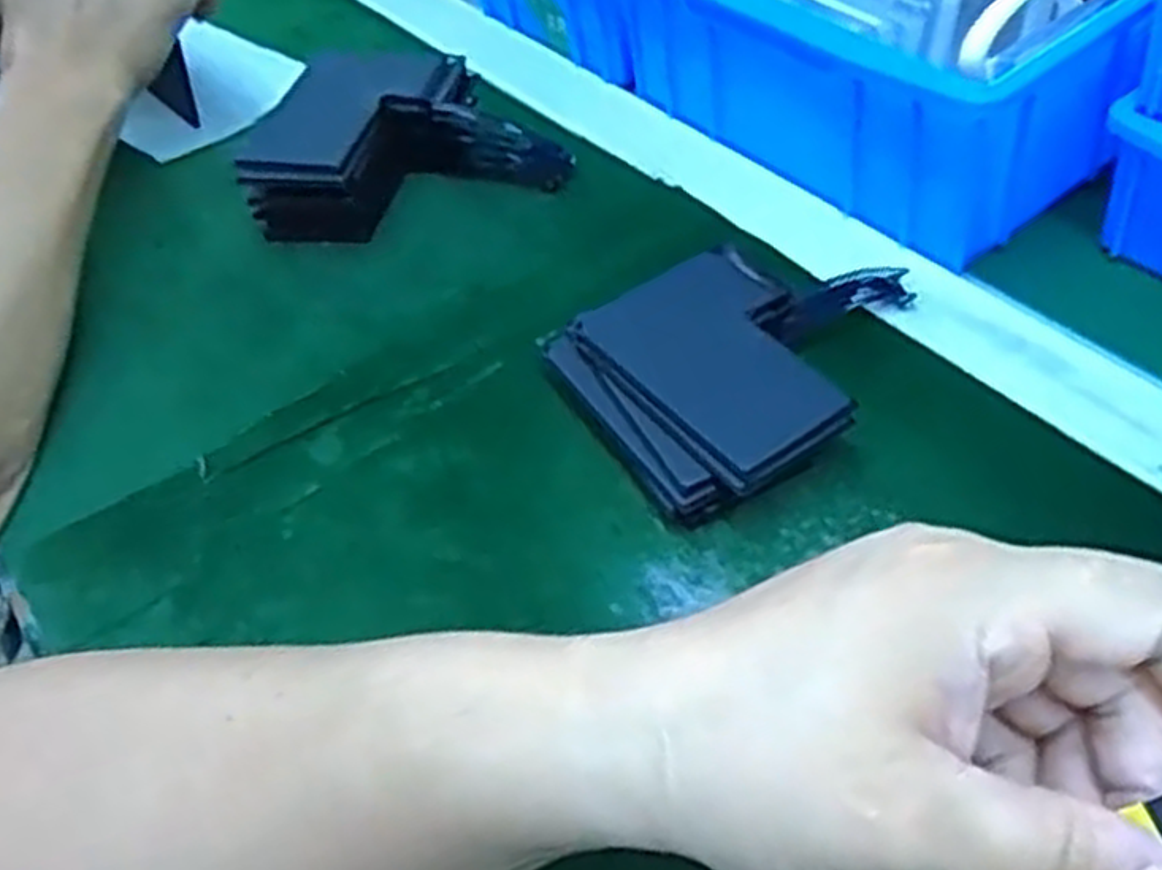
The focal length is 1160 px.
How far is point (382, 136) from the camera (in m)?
0.464
